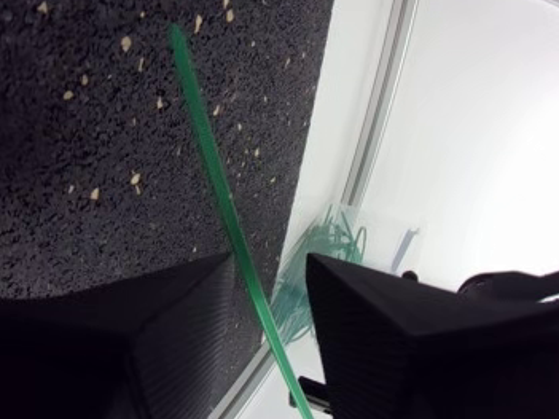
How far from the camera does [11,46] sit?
69 mm

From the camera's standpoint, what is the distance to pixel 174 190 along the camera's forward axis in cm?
17.3

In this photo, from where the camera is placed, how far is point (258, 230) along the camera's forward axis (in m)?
0.31

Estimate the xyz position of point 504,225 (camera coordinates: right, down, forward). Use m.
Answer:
(0.471, 0.047, 0.658)

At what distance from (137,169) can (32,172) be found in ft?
0.17

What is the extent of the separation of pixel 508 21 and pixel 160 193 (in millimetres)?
623

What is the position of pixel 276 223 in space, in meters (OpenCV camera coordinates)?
(-0.003, 0.014, 0.351)

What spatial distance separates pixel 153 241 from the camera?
0.17m

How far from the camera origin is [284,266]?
48.9 cm

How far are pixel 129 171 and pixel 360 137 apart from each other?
59.4 centimetres

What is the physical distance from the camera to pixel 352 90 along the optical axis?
478 millimetres

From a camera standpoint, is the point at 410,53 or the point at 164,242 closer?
the point at 164,242

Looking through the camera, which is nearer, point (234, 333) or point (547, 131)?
point (234, 333)

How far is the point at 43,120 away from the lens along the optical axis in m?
0.09

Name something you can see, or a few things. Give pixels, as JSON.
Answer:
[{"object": "cable tie", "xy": [212, 152]}]

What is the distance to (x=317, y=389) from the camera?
25.4 centimetres

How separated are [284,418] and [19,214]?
62.2cm
